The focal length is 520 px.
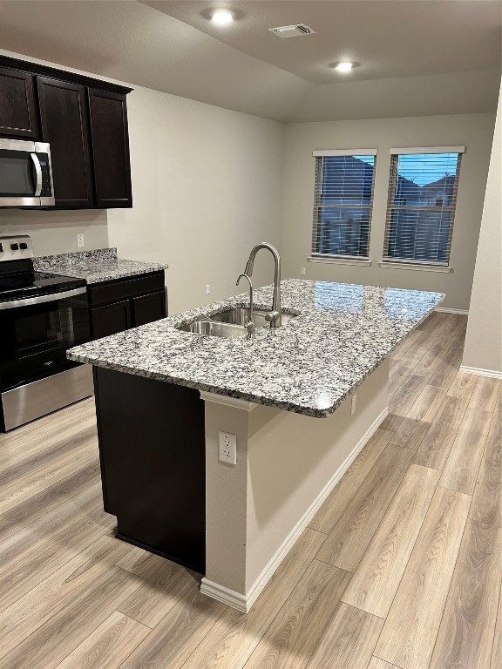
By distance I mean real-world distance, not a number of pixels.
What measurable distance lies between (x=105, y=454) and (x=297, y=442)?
811 millimetres

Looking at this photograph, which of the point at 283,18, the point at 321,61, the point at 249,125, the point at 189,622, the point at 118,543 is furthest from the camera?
the point at 249,125

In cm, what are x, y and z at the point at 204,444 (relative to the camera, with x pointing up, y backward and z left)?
(-40, -189, 17)

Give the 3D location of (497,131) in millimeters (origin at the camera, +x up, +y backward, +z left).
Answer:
(1564, -4000, -1892)

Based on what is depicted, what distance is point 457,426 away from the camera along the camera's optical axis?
342cm

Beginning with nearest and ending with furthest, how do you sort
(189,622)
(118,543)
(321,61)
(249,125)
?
(189,622), (118,543), (321,61), (249,125)

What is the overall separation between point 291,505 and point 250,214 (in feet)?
16.6

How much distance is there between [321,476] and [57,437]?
1.69 m

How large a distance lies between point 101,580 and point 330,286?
2.20 m

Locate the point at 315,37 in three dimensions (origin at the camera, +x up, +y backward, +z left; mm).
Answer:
(2363, -4145, -510)

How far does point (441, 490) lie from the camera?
269 cm

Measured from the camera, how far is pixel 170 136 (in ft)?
16.9

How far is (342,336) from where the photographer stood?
222cm

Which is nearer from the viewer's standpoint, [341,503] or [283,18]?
[341,503]

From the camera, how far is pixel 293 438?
2.11 metres

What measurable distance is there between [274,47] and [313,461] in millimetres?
3655

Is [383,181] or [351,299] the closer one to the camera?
[351,299]

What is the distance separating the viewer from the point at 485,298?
14.1 feet

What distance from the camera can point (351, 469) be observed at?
9.37 ft

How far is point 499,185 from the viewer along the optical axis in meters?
4.02

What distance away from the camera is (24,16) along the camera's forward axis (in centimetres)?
320

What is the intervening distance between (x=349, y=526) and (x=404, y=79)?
4953mm
